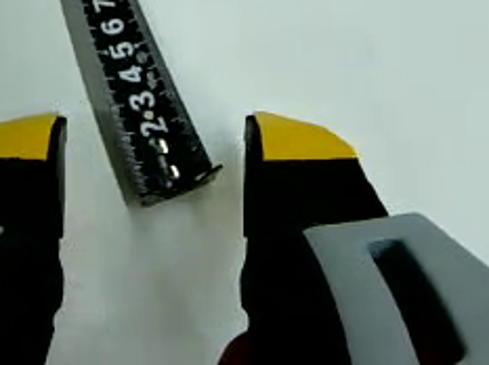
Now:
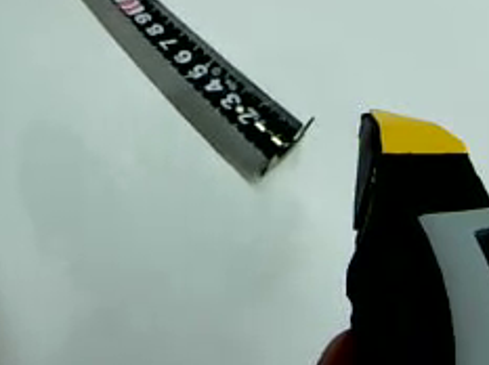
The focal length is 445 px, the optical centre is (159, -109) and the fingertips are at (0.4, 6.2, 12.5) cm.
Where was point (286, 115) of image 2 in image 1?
[197, 145]
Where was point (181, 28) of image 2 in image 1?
out of view
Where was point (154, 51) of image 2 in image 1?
[81, 10]
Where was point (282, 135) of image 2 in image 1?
[183, 166]
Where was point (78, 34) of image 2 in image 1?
out of view
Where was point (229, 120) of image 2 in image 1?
[126, 125]
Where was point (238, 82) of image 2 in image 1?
[160, 81]
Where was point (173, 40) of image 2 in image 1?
[110, 3]
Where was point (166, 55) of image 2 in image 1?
[93, 19]
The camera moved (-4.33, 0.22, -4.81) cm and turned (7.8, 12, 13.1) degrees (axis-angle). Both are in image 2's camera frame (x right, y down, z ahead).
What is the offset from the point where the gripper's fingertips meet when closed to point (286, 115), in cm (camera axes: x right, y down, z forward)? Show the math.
In image 1: (197, 145)
Lens distortion: significant, but it mostly cancels in the depth
Corrected for the turn = (197, 145) rotated by (-7.8, -12, -13.1) degrees = (172, 223)
Parallax in x = 172 - 286 = -114 px
Pixels from centre = 172 - 159 = 13 px
Depth = (focal length * move right - pixels from centre * move ahead) / parallax = (445 * (-4.33) - 13 * (-4.81)) / (-114) = (-1926.85 - (-62.53)) / (-114) = -1864.32 / (-114) = 16.4 cm
Right of the camera ~ 5.3 cm
Down from the camera ~ 9.4 cm
Offset = (right, down, depth) - fingertips = (5.3, 9.4, 16.4) - (0.4, 6.2, 12.5) = (4.9, 3.2, 3.9) cm
Between the fingers? no
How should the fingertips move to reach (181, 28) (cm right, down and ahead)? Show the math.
In image 1: out of view, so can't triangulate
Depth by eye ~ 19.8 cm
Right of the camera ~ 1.0 cm
Down from the camera ~ 6.3 cm
Offset = (right, down, depth) - fingertips = (1.0, 6.3, 19.8) - (0.4, 6.2, 12.5) = (0.6, 0.1, 7.3) cm
Between the fingers? no
